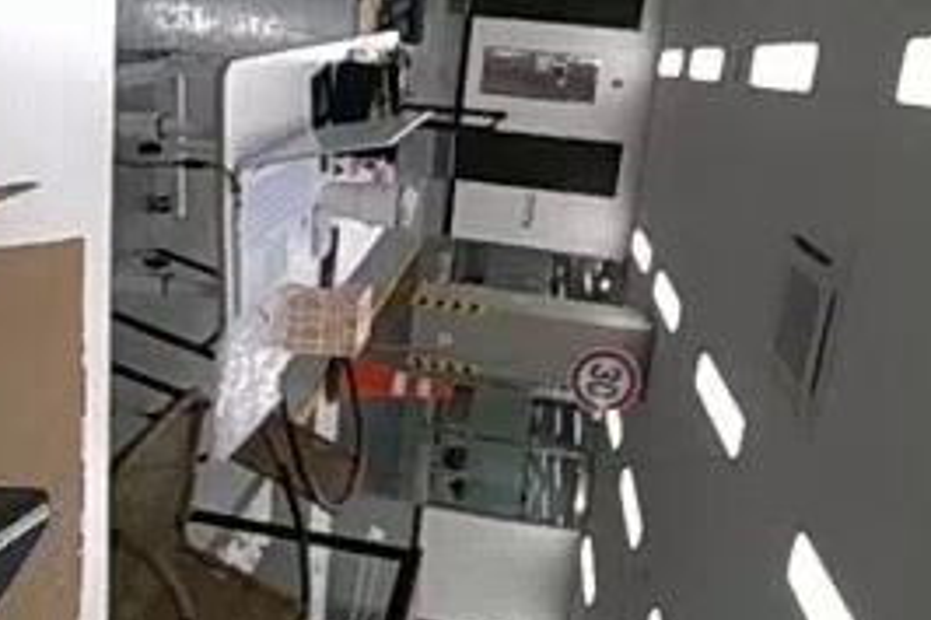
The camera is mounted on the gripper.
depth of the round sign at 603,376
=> Approx. 493.5 cm
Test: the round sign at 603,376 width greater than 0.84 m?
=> No
